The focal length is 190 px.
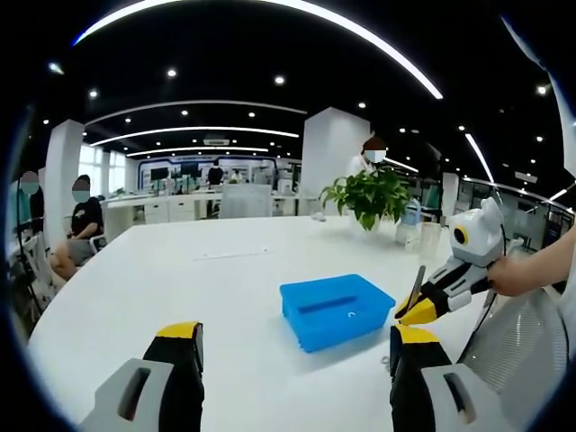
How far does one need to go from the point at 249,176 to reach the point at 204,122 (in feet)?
6.380

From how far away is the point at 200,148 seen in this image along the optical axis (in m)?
4.395

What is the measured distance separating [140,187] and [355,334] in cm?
644.1

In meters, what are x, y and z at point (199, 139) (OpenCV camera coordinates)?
(-2.755, -2.639, 4.286)

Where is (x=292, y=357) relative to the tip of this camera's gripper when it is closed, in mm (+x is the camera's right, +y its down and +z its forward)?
(-12, 110, 107)

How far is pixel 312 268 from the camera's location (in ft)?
1.680

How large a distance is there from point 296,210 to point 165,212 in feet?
7.600

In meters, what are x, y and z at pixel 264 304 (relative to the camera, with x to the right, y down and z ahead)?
(-0.065, 0.133, 0.341)

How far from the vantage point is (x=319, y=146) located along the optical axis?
10.250ft

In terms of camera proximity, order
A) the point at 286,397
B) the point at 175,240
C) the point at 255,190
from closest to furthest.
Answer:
the point at 286,397
the point at 175,240
the point at 255,190

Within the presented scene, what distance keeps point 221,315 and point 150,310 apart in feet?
0.483

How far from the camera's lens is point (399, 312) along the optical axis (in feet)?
0.694

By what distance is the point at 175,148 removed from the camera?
4.193 metres

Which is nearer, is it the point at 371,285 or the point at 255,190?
the point at 371,285

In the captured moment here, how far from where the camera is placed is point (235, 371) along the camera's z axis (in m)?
0.187

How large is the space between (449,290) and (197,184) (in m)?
5.474

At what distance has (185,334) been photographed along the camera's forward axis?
3.02 inches

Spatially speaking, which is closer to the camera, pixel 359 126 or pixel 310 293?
pixel 310 293

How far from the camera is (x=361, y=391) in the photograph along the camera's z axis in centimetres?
16.4

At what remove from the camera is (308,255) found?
60.7 cm

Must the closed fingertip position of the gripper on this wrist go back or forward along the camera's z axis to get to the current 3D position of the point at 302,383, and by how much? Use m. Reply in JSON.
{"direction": "forward", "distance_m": 0.064}

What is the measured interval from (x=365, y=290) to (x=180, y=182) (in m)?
5.436

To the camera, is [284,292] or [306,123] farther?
[306,123]

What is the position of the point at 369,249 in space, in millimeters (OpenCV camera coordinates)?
(272, 57, 693)

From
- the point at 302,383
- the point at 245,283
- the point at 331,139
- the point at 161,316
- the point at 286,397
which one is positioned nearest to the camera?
the point at 286,397

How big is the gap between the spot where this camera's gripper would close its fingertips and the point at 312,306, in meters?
0.234

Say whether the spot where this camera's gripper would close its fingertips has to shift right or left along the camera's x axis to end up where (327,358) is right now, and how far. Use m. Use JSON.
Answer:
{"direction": "right", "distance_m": 0.036}
